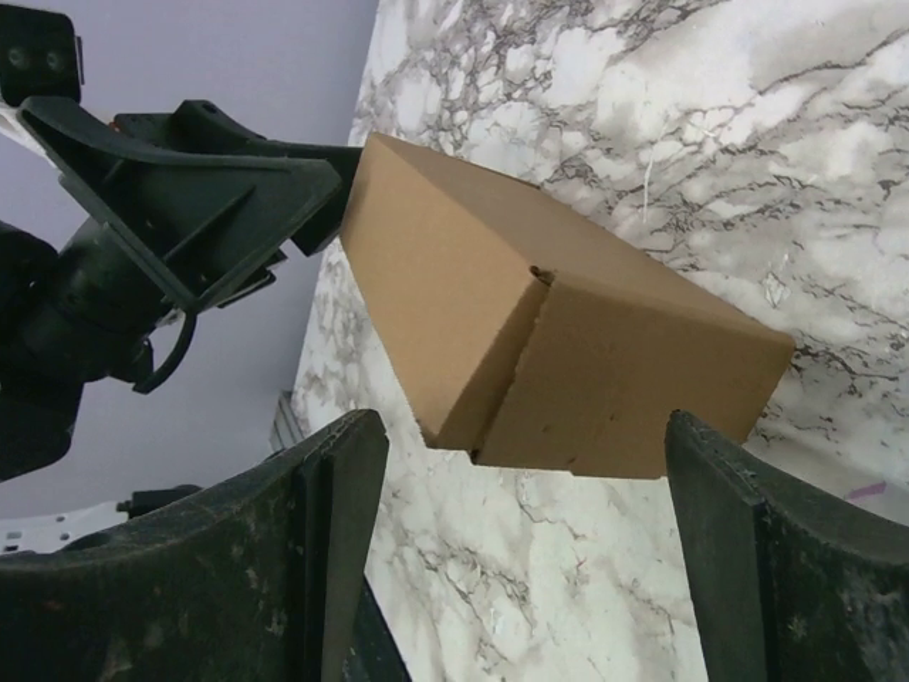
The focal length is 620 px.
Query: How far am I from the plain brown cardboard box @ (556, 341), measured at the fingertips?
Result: 0.023 metres.
